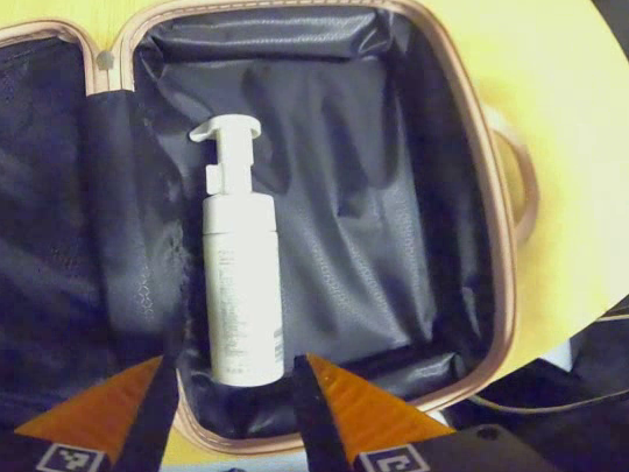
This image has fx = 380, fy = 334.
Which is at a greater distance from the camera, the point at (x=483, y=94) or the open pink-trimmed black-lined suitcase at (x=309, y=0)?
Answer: point at (x=483, y=94)
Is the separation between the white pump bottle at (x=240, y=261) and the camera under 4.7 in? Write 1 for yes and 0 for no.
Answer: 0
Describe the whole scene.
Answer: An open case with pinkish trim and a dark lining sits on a yellowish round-edged table, with a white pump bottle lying inside it. Two orange and black gripper fingers reach in from the bottom edge, with black-and-white markers near them. The area beyond the table is mostly dark, with a cable visible at the lower right.
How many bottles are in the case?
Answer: There is one bottle in the case.
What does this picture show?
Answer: A white pump bottle lies inside an open case with a dark, shiny lining, with a gripper's two fingers at the bottom of the view.
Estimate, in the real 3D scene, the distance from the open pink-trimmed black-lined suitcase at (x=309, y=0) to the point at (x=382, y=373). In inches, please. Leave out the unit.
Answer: 11.6
